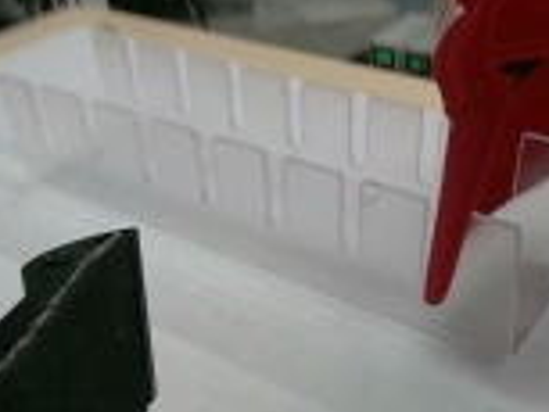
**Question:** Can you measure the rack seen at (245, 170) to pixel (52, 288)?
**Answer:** 25.9 centimeters

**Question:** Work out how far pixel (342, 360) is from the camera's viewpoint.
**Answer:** 31.4 centimeters

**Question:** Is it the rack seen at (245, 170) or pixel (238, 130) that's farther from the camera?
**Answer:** pixel (238, 130)

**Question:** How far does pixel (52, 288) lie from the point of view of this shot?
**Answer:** 8.3 centimeters

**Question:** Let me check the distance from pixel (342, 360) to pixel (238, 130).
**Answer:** 16.3 centimeters

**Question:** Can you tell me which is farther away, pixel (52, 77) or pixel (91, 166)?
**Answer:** pixel (52, 77)

